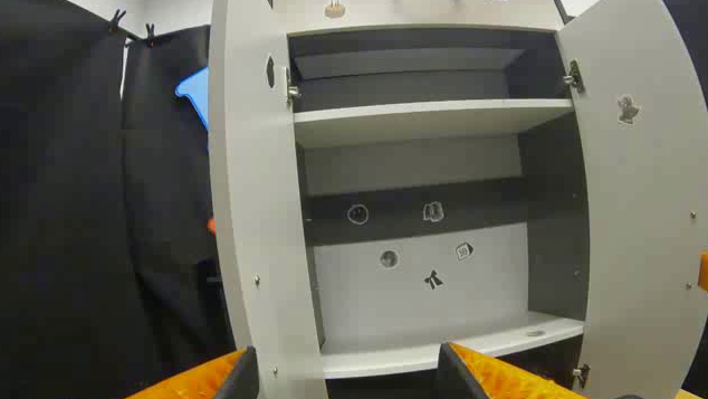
Seen from the camera, point (470, 77) lies at a depth of 77 centimetres.
Seen from the camera, point (326, 313) lies at a depth of 77 centimetres.
Seen from the camera, point (519, 227) lies at a depth of 78 centimetres.
Seen from the camera, point (555, 161) lies at a depth of 62 centimetres.
Seen from the camera, point (572, 239) lies at a depth of 57 centimetres.
Seen from the camera, point (410, 97) lies at a depth of 76 centimetres.
